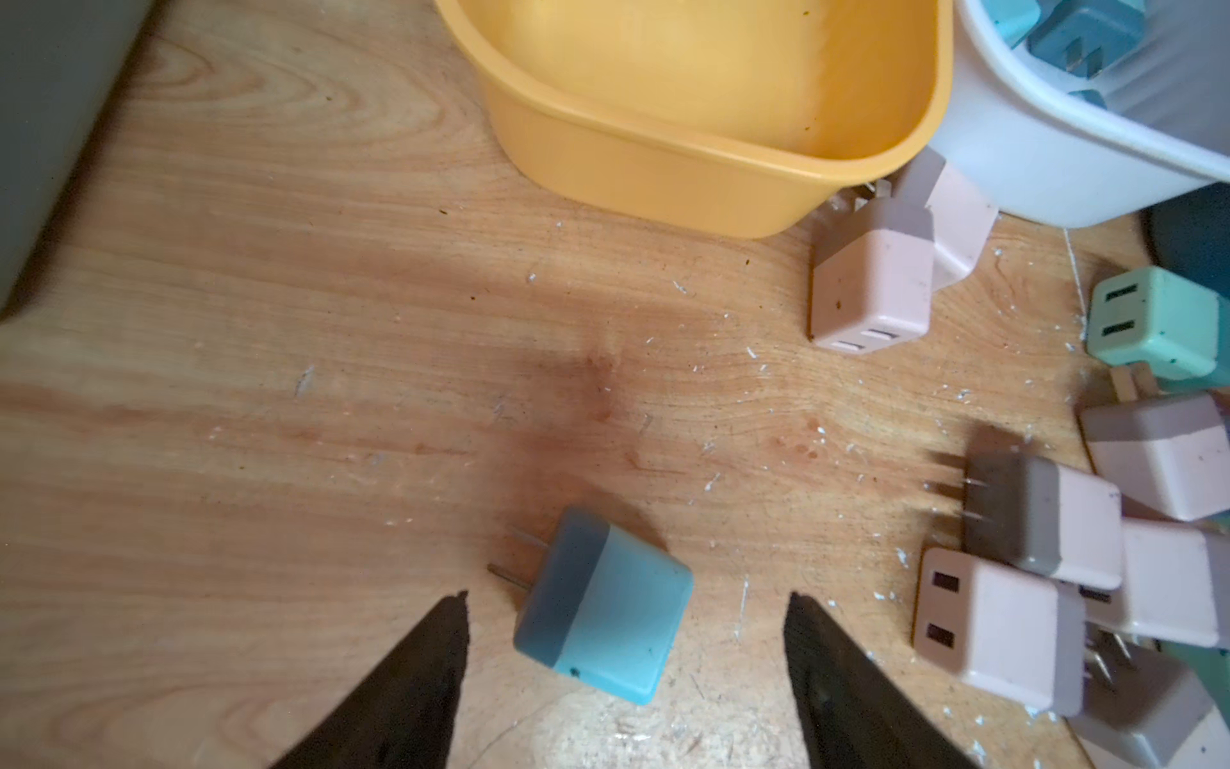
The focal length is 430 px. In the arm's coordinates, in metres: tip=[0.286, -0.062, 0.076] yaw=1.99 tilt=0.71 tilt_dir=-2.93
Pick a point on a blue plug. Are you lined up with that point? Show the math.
Blue plug: pixel (603, 613)
Spot straight below the gripper: (602, 581)
Gap right in the picture ~ 0.001 m
Gap up in the picture ~ -0.008 m
Picture right, in the arm's axes = (cos(yaw), sin(yaw)) = (cos(1.99), sin(1.99)) = (-0.407, 0.913)
Picture up, in the arm's axes = (-sin(yaw), cos(yaw)) = (-0.913, -0.407)
Move = gap right * picture right + gap up * picture up = 0.001 * (-0.407, 0.913) + (-0.008) * (-0.913, -0.407) = (0.007, 0.004) m
Goal = tip + move = (0.286, -0.062) + (0.007, 0.004) = (0.293, -0.058) m
Distance to move = sqrt(0.007**2 + 0.004**2) = 0.008 m
Lined up (within 0.02 m)? 0.008 < 0.02, so yes
